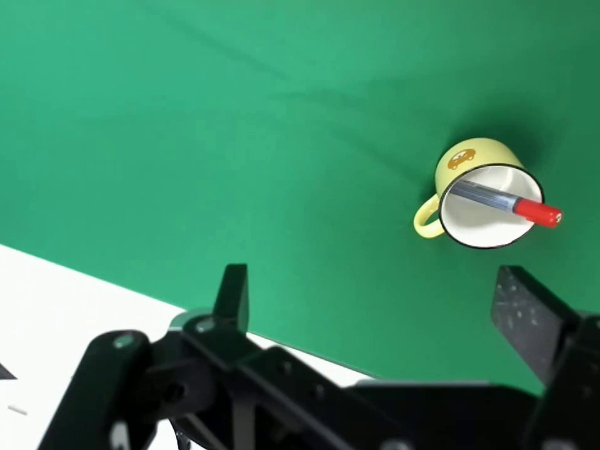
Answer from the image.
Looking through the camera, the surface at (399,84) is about 49.4 centimetres away.
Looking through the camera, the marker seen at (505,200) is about 46.2 centimetres away.
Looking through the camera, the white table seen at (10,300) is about 78.0 centimetres away.
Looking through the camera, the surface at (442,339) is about 67.8 centimetres away.
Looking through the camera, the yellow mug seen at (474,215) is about 49.1 centimetres away.
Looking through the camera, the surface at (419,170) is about 54.4 centimetres away.
